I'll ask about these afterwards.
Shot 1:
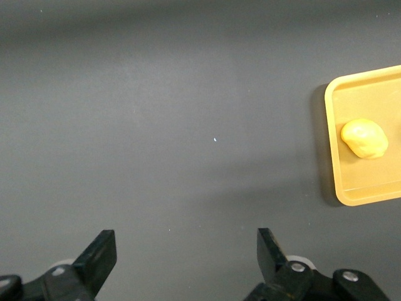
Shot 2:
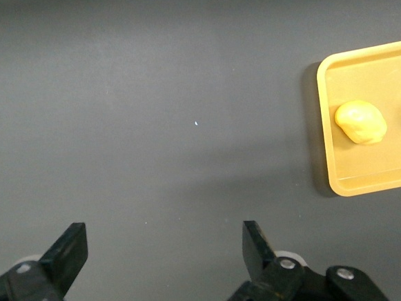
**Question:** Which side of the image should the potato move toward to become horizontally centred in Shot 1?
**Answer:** Left

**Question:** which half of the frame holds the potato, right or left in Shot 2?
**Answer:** Right

